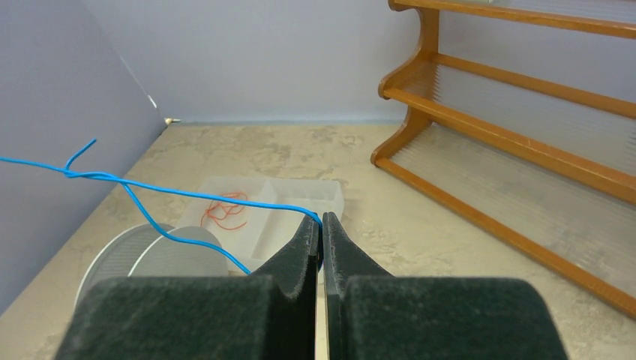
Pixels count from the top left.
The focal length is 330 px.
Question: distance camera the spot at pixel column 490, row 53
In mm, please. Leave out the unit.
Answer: 562

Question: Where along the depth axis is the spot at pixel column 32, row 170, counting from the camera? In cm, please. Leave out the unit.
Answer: 69.7

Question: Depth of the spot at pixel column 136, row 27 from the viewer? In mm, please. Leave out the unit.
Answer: 775

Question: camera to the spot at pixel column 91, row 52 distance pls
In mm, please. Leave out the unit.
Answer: 795

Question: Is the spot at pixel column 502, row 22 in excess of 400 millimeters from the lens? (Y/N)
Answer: Y

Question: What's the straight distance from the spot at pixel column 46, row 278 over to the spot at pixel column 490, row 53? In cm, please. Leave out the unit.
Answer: 96.0

